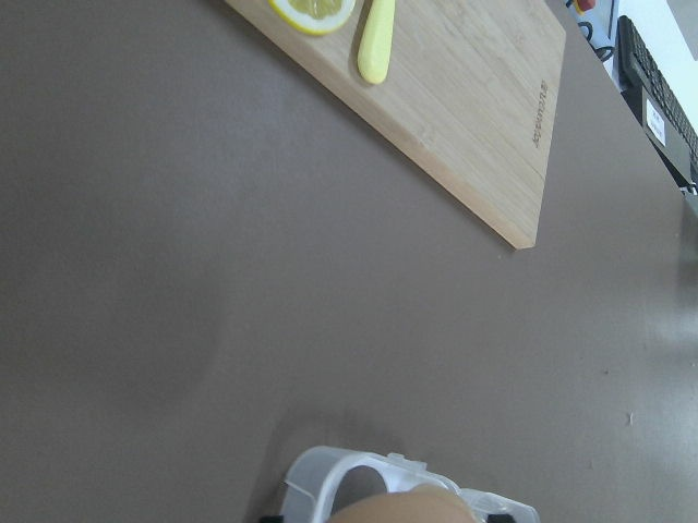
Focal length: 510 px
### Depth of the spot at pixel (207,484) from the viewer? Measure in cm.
~22.1 centimeters

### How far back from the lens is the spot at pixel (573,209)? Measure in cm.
~49.7 centimeters

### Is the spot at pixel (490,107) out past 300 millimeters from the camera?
yep

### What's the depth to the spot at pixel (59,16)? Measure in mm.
~204 millimeters

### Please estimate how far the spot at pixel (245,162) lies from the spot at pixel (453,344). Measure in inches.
~7.4 inches

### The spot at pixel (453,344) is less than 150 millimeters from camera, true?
nope

